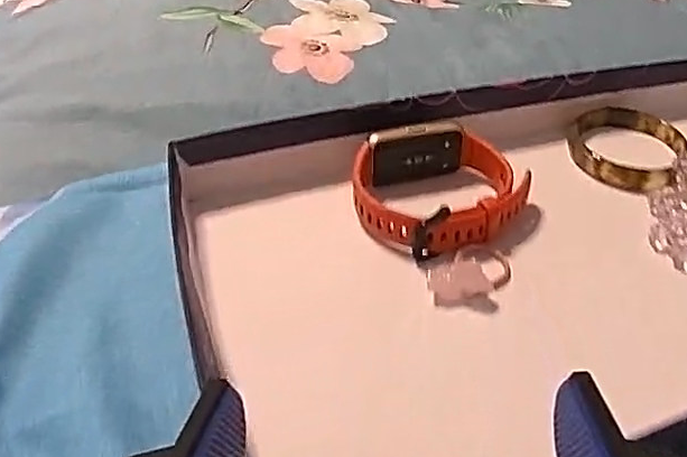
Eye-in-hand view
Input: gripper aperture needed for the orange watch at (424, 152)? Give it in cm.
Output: Maybe 6.9 centimeters.
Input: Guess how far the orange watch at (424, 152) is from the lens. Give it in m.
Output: Maybe 0.295 meters.
